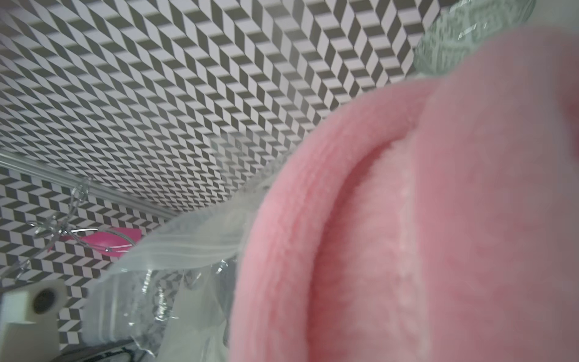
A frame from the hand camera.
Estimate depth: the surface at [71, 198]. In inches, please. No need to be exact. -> about 24 in
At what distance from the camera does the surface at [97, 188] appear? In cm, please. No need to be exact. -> about 65 cm
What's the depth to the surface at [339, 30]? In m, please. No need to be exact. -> about 0.32 m
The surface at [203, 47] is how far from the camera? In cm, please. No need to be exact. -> about 34 cm
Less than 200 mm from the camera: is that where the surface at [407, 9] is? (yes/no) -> no
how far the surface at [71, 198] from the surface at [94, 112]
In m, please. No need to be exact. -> about 0.34 m
